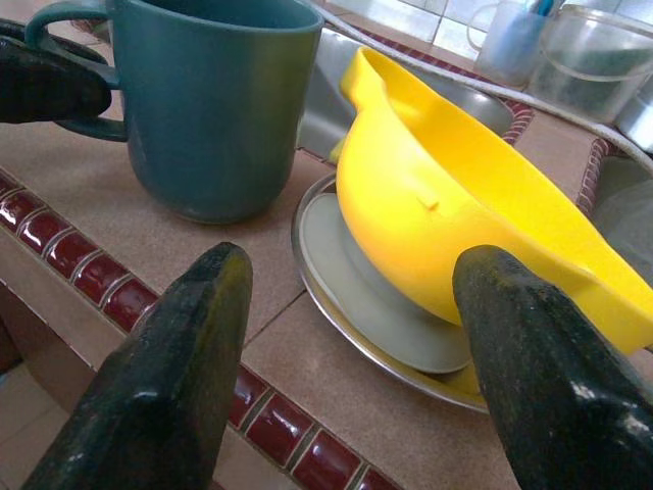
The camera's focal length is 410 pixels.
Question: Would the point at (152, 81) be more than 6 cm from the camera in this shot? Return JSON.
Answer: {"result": true}

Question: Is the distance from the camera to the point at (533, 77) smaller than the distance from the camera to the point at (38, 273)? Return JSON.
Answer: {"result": false}

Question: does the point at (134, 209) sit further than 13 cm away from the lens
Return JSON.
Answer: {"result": true}

